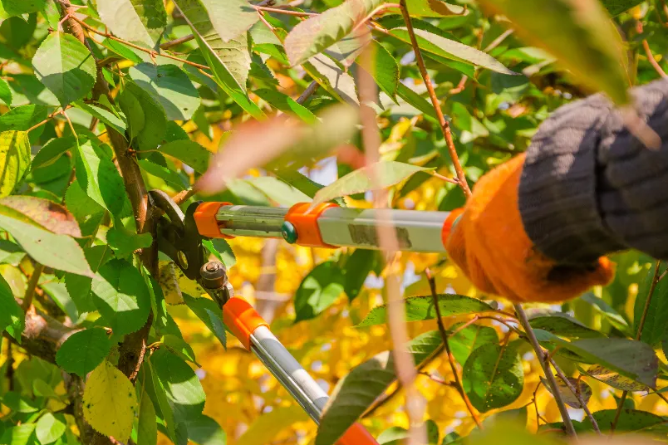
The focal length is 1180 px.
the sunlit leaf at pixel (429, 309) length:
5 inches.
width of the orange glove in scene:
4 inches.
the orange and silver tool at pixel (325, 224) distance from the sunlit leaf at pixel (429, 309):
7 inches.
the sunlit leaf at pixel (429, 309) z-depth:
47 inches.
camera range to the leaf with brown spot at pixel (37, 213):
37 inches.
